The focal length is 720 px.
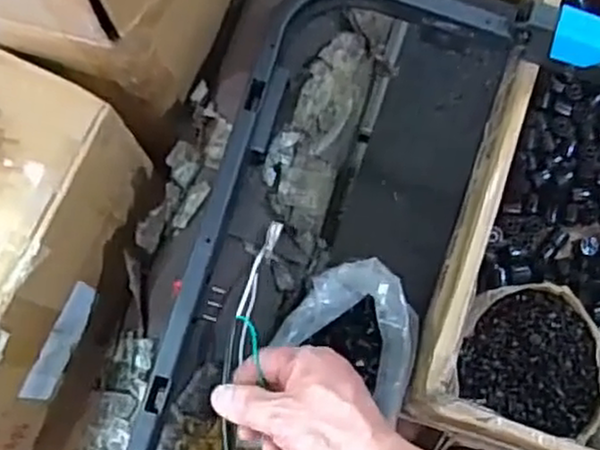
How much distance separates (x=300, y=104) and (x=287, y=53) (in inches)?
1.64

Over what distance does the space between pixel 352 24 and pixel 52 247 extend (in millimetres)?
299

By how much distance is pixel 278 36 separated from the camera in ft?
1.93

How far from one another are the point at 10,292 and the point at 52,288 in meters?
0.05

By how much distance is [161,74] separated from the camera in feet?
1.90

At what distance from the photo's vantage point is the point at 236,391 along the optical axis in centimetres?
51.2

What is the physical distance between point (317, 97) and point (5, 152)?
231 mm

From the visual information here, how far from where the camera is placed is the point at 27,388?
583mm

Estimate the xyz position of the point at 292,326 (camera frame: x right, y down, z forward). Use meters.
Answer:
(-0.004, 0.085, 0.595)

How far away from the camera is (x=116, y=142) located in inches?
22.74

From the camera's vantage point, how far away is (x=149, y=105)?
0.62 meters

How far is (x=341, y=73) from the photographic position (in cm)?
61.6

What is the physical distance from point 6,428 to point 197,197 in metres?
0.23

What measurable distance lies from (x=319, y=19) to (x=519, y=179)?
287mm

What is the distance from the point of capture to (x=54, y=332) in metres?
0.59

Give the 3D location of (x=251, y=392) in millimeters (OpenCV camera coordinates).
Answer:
(-33, 120, 510)

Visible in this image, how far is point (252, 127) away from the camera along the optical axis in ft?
1.87

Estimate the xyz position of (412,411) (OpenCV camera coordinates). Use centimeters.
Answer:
(11.4, 18.8, 69.9)
